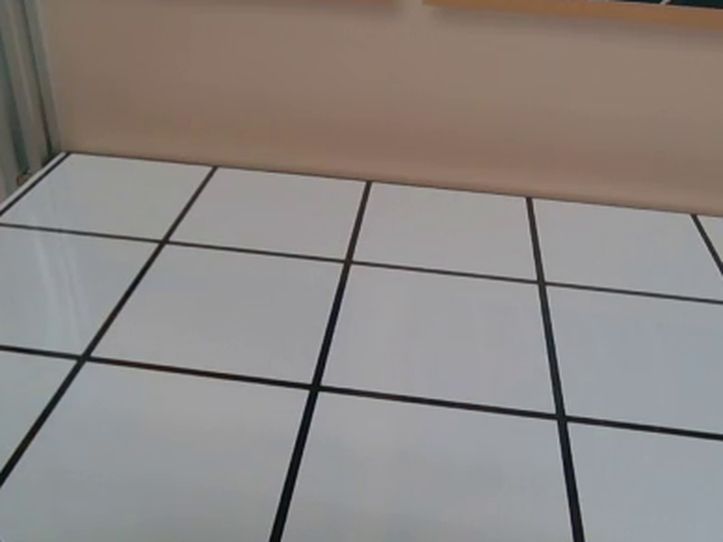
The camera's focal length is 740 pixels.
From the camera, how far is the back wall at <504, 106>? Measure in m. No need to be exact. Approximately 0.48 m
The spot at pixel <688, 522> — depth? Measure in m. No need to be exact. Approximately 0.25 m
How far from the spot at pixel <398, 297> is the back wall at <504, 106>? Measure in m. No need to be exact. Approximately 0.18 m
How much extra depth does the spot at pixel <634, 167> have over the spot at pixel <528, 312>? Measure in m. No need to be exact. Approximately 0.13 m
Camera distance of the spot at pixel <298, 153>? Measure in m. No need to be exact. Approximately 0.51 m
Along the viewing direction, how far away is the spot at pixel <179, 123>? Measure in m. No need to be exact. Approximately 0.51 m
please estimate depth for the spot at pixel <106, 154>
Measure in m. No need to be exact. Approximately 0.52 m
